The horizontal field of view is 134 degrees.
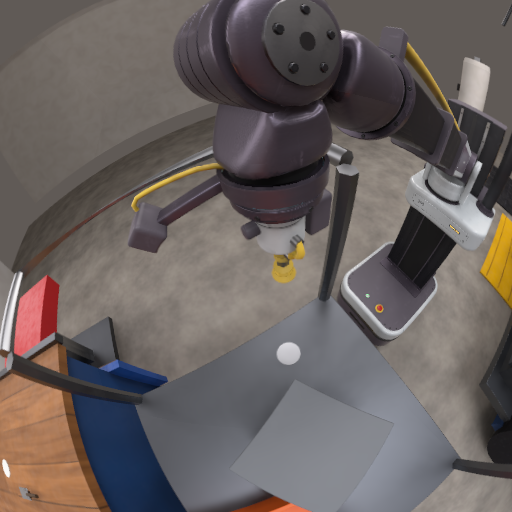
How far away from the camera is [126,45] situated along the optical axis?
3.121m

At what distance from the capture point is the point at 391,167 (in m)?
2.206

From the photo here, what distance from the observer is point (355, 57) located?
6.6 centimetres

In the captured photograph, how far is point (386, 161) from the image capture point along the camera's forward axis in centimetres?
229.9

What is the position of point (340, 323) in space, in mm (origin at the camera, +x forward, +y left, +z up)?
(539, -227, -181)

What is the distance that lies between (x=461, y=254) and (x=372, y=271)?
3.829 feet

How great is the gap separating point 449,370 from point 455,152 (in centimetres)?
142.1

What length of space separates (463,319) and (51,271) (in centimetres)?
440.5

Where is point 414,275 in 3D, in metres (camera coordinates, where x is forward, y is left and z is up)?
(1.017, -0.902, -0.111)

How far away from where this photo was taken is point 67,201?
3.326 meters

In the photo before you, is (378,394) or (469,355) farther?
(469,355)

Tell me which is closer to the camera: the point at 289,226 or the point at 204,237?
the point at 289,226

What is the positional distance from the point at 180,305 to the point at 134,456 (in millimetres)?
1117

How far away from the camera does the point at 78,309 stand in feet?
5.265

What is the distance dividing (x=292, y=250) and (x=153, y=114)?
7.114 m

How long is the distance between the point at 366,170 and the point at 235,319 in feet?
7.117

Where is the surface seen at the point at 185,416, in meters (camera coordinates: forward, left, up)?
(0.438, 0.181, -0.413)

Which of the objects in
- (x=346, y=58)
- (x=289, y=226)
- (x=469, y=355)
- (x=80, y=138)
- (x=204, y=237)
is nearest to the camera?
(x=346, y=58)

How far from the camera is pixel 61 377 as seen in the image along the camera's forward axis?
0.818 feet

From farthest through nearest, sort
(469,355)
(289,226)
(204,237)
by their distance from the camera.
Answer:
(204,237), (469,355), (289,226)

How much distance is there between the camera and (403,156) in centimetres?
236.0

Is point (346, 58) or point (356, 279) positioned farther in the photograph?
point (356, 279)

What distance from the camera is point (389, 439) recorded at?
1.056 feet
